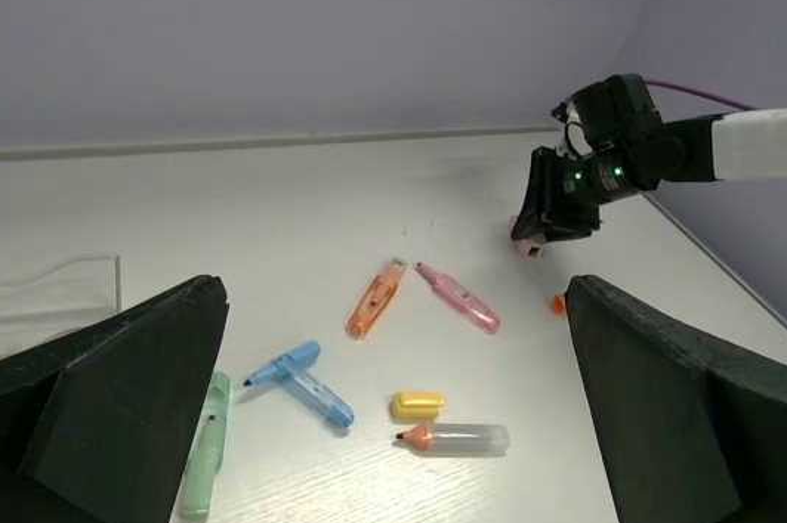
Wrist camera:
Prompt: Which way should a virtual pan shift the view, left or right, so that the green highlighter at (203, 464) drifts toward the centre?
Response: left

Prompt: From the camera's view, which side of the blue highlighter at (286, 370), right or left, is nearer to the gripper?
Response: right

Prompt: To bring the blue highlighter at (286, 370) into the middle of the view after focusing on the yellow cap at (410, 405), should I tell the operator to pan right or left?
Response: left

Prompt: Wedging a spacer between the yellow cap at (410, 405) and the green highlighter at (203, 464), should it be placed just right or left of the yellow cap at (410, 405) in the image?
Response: left

